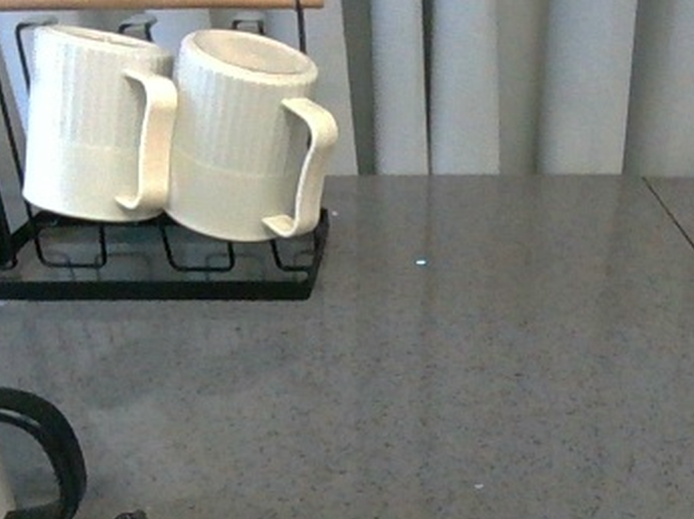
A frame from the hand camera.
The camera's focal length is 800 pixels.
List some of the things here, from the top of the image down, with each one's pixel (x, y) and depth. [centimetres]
1. white mug: [101, 105], 44.0 cm
2. white mug: [250, 145], 43.5 cm

